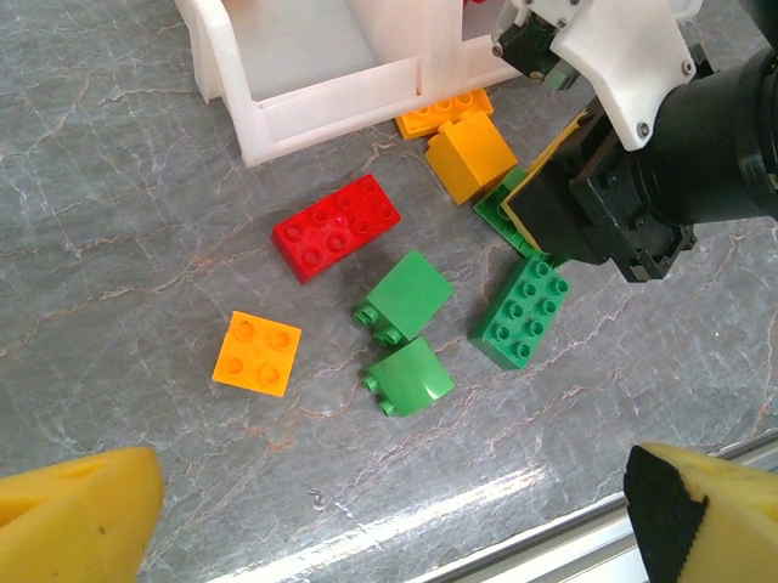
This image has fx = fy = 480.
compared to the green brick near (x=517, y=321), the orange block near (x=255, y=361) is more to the left in this shot.
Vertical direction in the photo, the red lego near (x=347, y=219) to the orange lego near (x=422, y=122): up.
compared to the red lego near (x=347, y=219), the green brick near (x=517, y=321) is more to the right in this shot.
